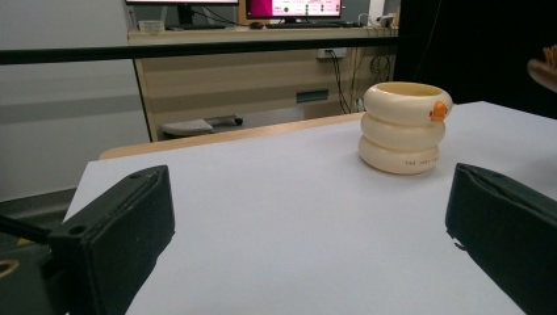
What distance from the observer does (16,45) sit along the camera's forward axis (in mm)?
1080

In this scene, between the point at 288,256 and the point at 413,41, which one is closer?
the point at 288,256

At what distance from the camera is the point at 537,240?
62mm

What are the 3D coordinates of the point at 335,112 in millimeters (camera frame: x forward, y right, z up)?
(1769, 350, 282)

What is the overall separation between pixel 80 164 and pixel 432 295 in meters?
1.53

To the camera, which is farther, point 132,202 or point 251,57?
point 251,57

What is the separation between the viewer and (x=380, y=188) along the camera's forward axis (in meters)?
0.33

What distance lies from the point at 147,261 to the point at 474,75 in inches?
68.43

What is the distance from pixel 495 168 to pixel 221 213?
0.36 metres

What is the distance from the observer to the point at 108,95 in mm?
1251

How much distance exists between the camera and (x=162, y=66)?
1312 mm

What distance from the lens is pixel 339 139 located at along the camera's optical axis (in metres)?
0.47

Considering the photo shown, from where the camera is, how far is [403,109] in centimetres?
31.9

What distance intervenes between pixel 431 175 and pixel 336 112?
4.767ft

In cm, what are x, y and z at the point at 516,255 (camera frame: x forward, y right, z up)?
(6.7, 5.7, -2.3)

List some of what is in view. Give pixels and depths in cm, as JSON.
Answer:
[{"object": "cup", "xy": [402, 129], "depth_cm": 33.2}]

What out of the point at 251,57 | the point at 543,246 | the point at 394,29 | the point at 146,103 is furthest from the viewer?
the point at 394,29

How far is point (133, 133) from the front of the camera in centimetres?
135.3
